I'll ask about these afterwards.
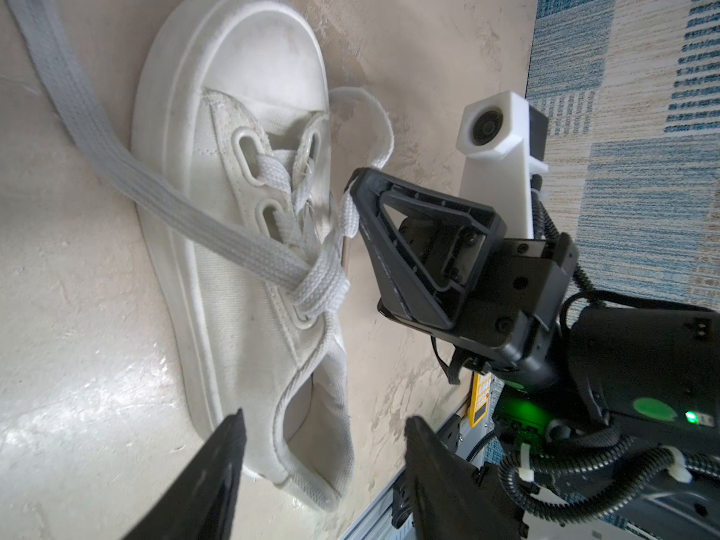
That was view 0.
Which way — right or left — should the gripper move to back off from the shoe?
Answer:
Right
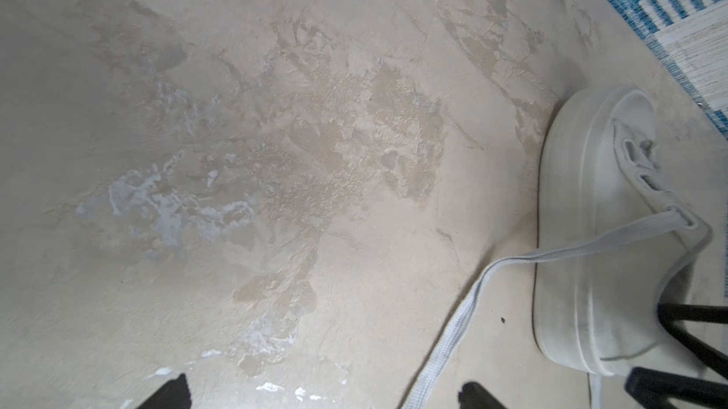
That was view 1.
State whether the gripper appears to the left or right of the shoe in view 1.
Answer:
Left
